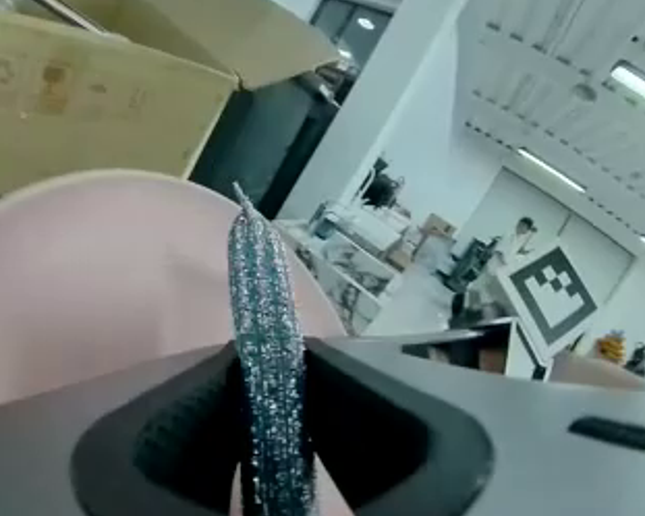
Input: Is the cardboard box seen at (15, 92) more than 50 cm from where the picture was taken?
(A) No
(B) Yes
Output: (A) No
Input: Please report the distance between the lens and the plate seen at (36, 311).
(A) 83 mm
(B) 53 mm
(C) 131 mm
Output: (A) 83 mm
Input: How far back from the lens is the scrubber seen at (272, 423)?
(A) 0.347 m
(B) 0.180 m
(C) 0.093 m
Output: (C) 0.093 m
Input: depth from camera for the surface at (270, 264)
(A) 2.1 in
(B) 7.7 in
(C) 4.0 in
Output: (C) 4.0 in
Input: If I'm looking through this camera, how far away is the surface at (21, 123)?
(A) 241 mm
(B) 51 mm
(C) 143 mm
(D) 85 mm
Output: (A) 241 mm
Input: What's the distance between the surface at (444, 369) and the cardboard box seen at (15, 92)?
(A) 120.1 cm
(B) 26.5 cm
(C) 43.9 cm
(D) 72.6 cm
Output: (C) 43.9 cm
